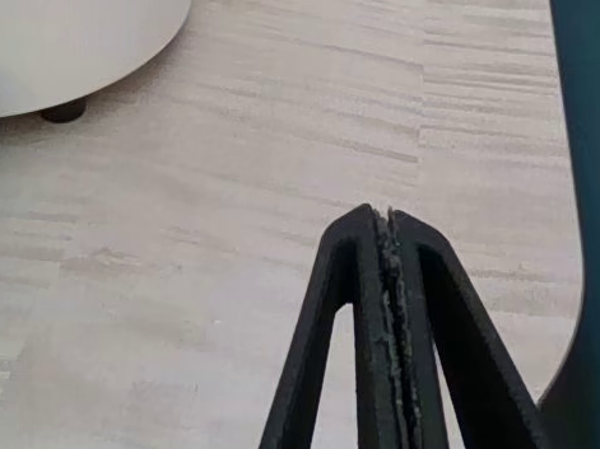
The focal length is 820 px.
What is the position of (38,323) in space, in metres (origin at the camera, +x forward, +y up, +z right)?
(0.291, -0.035, -0.093)

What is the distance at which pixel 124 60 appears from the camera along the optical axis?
1.188ft

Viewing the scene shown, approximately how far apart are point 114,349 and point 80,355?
0.011 meters

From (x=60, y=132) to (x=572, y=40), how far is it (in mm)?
789

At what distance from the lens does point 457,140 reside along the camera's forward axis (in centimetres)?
37.9

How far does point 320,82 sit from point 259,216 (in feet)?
0.323

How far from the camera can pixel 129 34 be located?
35.8 cm

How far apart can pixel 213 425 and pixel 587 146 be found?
68.9 centimetres

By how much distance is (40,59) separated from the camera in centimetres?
33.3

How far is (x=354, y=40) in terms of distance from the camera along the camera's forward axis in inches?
16.94

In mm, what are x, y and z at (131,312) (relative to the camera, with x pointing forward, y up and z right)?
(297, -32, -61)

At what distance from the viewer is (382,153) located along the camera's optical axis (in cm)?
36.7

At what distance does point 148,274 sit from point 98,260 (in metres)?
0.020

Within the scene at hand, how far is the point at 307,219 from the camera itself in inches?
13.17

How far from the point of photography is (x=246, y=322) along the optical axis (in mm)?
296

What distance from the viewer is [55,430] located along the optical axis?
26.1 centimetres

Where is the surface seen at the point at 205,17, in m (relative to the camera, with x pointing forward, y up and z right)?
(0.437, 0.108, -0.050)

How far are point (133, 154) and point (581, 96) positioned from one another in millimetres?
688

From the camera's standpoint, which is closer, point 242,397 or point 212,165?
point 242,397
